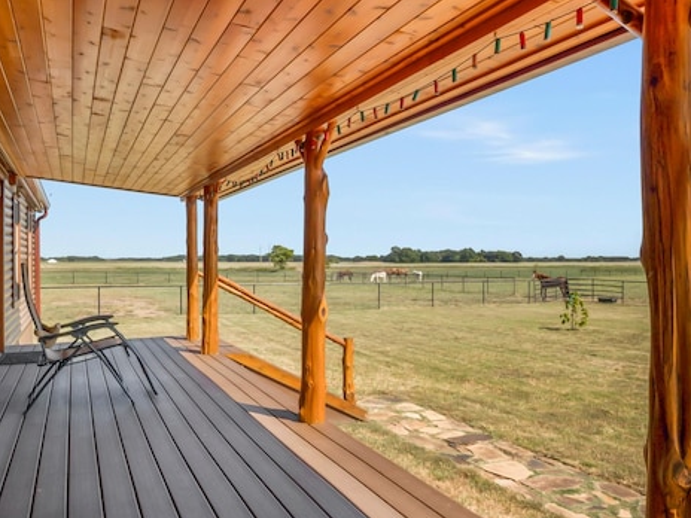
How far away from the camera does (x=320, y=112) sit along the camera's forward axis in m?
3.37

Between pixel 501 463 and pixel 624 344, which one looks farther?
pixel 624 344

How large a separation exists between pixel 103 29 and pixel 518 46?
1.65m

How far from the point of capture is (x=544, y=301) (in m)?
17.0

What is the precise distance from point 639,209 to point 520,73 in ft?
4.16

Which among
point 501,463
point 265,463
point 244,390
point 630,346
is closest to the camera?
point 265,463

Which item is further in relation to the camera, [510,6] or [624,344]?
[624,344]

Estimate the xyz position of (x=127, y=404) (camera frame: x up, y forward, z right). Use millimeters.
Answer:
(-1039, 4008, -1550)

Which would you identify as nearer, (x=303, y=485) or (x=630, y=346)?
(x=303, y=485)

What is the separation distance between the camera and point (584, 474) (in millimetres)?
3378

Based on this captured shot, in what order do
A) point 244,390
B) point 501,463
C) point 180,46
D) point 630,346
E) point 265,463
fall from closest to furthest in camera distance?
1. point 180,46
2. point 265,463
3. point 501,463
4. point 244,390
5. point 630,346

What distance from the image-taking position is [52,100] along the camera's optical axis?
3366 mm

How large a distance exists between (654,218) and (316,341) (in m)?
2.64

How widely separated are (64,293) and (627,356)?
63.4 ft

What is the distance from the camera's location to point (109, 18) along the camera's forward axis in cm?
212

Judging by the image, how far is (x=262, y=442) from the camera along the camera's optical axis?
319 cm

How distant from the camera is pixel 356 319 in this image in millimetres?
12503

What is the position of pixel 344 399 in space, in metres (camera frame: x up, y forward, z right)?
(-1.17, 4.56, 0.00)

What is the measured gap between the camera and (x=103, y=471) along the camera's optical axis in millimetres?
2729

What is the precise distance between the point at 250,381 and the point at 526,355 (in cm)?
433

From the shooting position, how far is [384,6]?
193 cm

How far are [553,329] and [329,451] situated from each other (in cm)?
825

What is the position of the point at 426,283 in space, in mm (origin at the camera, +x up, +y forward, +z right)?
(-1208, 26572, 3987)
